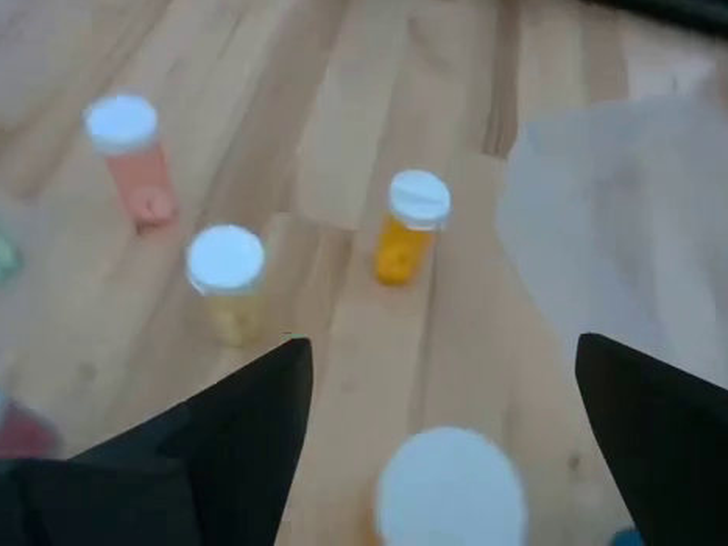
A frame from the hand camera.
Swiping on a touchscreen showing this image from the yellow-pill bottle seen at (x=417, y=189) straight over to the white cap seen at (x=226, y=248), would the swipe go right or left? Answer: Left.
If the white cap seen at (x=226, y=248) were shoved straight toward the yellow-pill bottle seen at (x=417, y=189), which way would it slide in the camera's view, left or right? Answer: Right.
